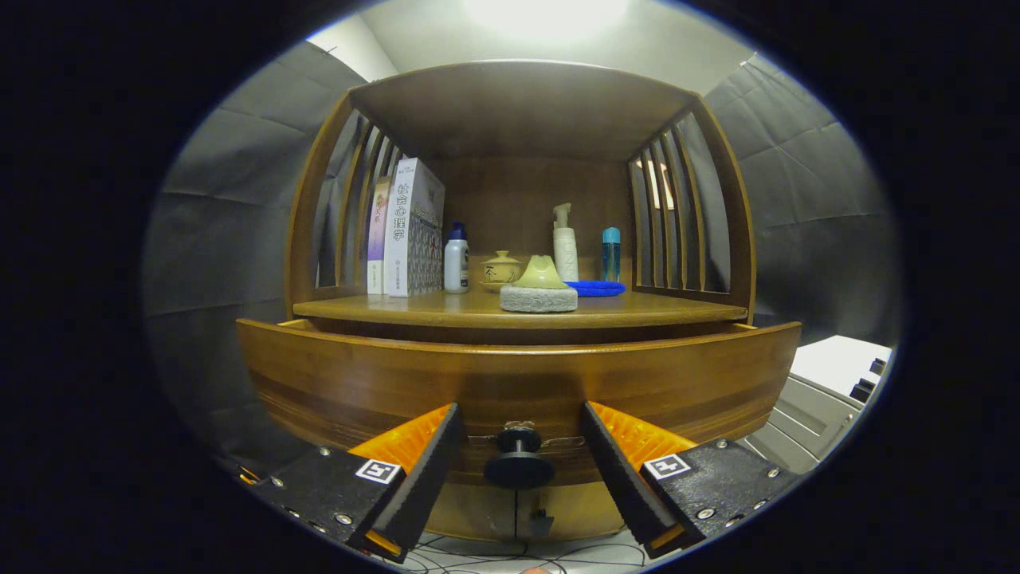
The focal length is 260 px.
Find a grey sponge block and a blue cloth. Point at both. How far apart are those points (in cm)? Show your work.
Grey sponge block: pixel (526, 300), depth ≈ 23.8 cm
Blue cloth: pixel (590, 288), depth ≈ 41.5 cm
Difference in the image plane ≈ 11.2 cm
Depth difference = 41.5 - 23.8 = 17.7 cm
Total distance = √(difference in the image plane² + depth difference²) = √(11.2² + 17.7²) = 20.9 cm
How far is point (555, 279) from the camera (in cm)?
24.8
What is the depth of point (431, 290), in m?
0.468
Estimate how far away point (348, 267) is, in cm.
35.0
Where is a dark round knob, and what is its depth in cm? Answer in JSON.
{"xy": [519, 471], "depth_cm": 10.5}
